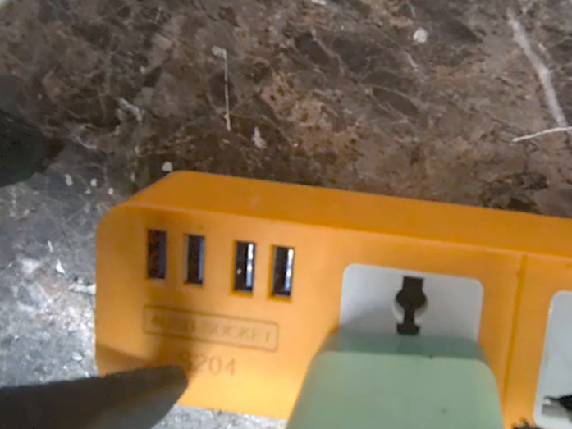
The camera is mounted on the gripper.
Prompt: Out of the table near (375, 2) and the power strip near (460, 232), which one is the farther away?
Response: table

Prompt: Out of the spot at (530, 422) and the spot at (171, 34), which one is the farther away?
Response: spot at (171, 34)

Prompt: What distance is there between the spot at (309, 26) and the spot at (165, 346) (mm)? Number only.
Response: 91

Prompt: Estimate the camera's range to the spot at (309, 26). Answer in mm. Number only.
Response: 163

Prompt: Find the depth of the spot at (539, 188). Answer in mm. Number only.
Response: 154

